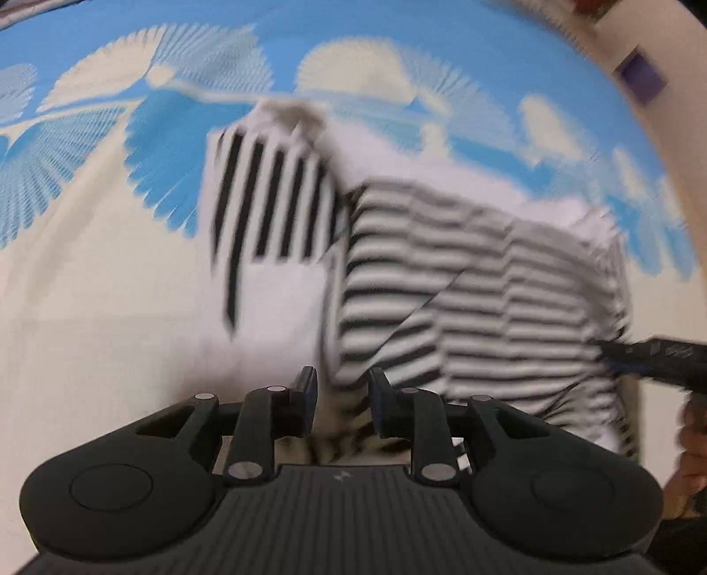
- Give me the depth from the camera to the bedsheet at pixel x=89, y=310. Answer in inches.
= 6.2
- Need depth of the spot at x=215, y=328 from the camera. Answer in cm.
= 17.6
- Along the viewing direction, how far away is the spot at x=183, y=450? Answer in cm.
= 6.2
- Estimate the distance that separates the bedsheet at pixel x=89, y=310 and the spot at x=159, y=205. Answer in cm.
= 8.3
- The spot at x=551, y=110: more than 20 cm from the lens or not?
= yep
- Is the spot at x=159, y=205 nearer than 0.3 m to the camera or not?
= yep
